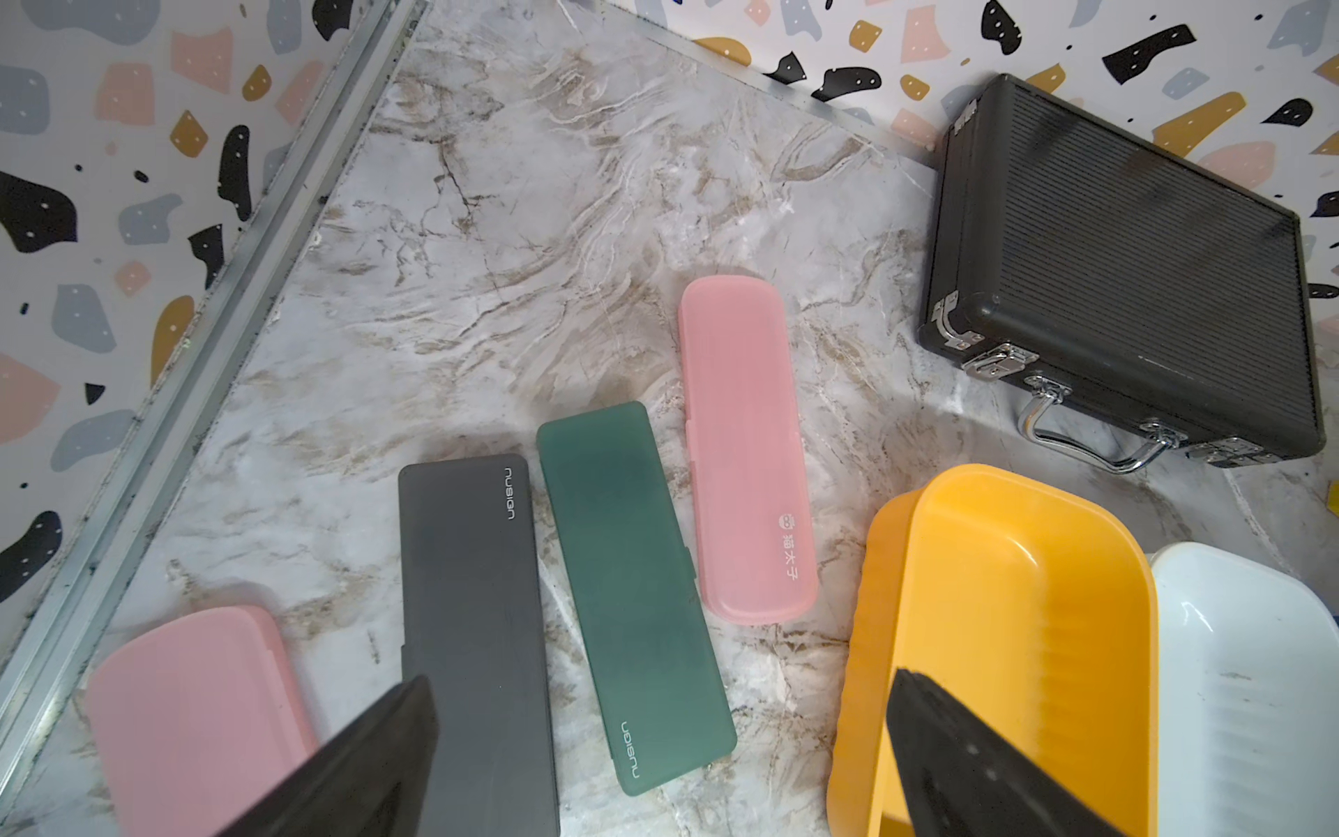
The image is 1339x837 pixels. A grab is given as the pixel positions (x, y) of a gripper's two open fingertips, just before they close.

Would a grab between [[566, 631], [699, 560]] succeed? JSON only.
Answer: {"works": true}

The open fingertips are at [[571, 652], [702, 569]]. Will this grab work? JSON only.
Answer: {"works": true}

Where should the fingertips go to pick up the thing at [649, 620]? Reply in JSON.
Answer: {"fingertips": [[559, 606], [700, 557]]}

